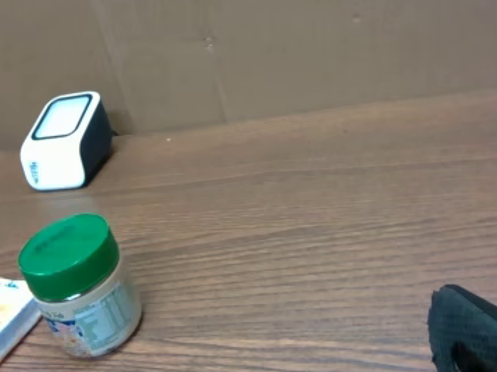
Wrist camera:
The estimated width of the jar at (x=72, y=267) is 6 cm.
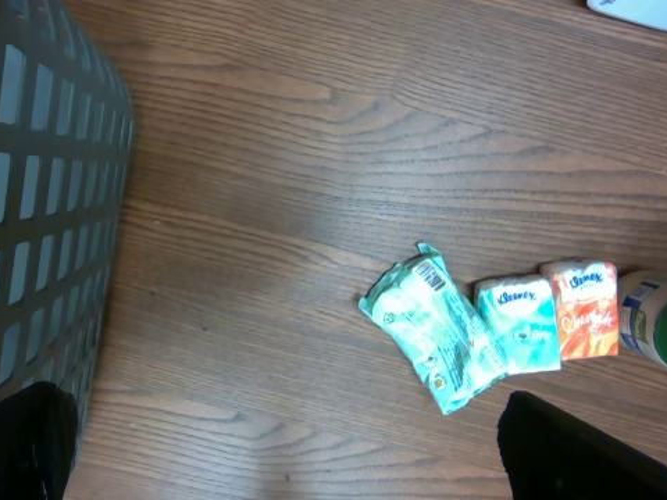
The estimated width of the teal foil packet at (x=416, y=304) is 6 cm.
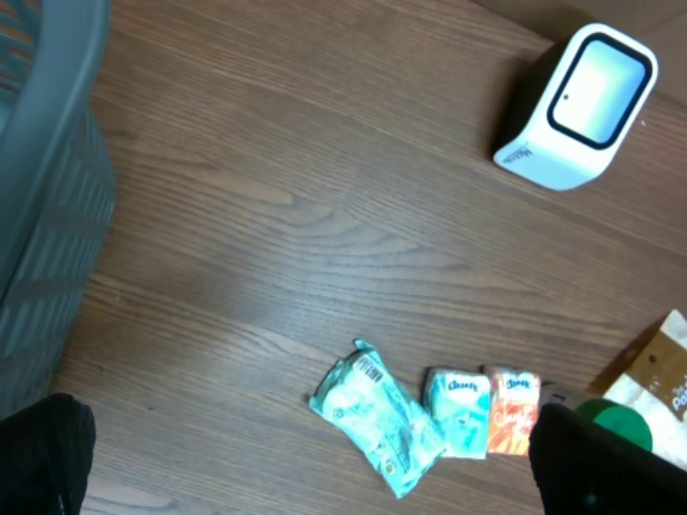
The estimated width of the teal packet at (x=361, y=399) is 7 cm.
